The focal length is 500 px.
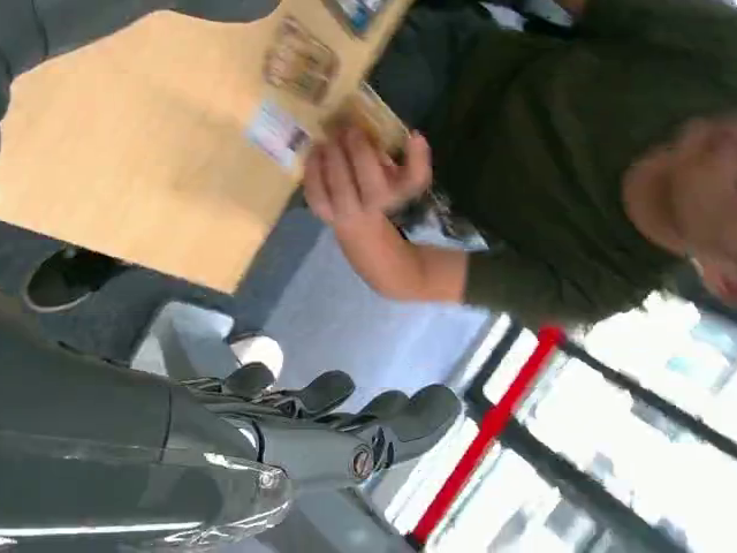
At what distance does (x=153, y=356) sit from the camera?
1.486m

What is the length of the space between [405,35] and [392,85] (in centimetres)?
10.1

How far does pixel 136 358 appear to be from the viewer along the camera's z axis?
1.462 meters

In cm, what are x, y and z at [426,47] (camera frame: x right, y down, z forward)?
(10.3, -41.6, 91.8)

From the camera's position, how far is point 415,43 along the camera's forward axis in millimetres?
912

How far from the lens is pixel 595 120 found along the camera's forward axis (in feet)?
2.299

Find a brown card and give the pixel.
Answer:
[377, 116]

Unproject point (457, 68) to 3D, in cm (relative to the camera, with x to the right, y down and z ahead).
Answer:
(16.1, -38.1, 93.0)

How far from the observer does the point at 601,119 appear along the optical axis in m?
0.697

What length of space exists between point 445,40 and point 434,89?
0.306ft

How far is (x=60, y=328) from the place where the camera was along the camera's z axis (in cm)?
128.0

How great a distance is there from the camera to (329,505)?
3.662ft

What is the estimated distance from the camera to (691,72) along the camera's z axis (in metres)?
0.658
